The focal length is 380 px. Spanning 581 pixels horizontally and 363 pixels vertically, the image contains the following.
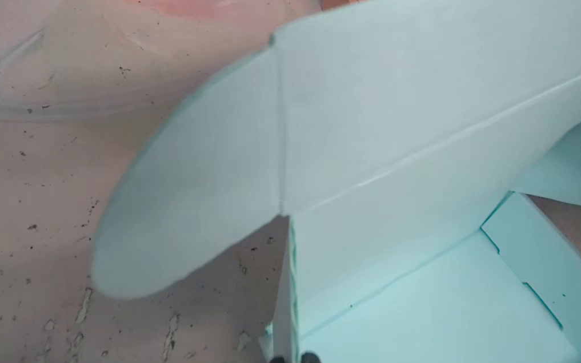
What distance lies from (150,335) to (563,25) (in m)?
0.210

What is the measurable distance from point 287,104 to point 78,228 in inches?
7.56

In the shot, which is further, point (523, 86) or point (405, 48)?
point (523, 86)

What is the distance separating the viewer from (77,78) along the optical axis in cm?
26.0

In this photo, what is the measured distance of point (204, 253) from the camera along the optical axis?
0.099 metres

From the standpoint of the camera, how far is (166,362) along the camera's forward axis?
0.659ft

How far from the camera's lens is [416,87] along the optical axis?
84 mm

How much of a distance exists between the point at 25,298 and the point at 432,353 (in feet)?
0.704

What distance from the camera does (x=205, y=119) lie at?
0.069 m

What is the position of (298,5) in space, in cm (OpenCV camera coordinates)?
(0.7, -14.8, 33.6)

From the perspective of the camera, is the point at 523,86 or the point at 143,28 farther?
the point at 143,28

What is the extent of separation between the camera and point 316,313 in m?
0.187

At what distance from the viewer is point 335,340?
8.29 inches

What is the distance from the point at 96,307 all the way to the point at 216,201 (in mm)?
157

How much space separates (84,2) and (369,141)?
0.961ft

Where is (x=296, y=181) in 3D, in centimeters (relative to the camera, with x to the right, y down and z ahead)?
(0.1, 0.0, 9.1)

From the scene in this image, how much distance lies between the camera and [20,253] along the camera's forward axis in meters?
0.208

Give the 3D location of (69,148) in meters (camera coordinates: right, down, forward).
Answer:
(-0.137, -0.020, 0.238)

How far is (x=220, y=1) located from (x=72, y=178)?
18.1cm

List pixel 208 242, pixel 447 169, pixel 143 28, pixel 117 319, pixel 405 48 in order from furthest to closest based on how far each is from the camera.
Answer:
pixel 143 28, pixel 117 319, pixel 447 169, pixel 208 242, pixel 405 48

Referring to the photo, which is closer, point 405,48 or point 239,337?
point 405,48

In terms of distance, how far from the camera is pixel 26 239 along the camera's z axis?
8.34 inches

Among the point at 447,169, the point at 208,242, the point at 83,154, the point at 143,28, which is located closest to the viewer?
the point at 208,242
